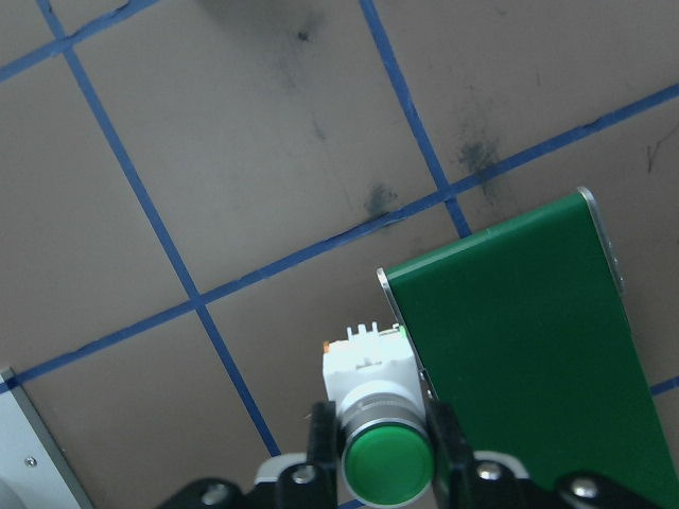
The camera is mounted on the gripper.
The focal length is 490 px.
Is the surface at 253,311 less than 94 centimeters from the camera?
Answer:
Yep.
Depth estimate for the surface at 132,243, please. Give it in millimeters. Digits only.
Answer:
413
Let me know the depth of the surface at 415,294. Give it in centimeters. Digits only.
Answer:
34.0
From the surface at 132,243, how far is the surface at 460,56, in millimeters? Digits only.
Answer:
308
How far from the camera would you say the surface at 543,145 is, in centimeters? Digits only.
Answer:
39.2
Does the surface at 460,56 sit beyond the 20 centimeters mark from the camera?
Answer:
Yep.
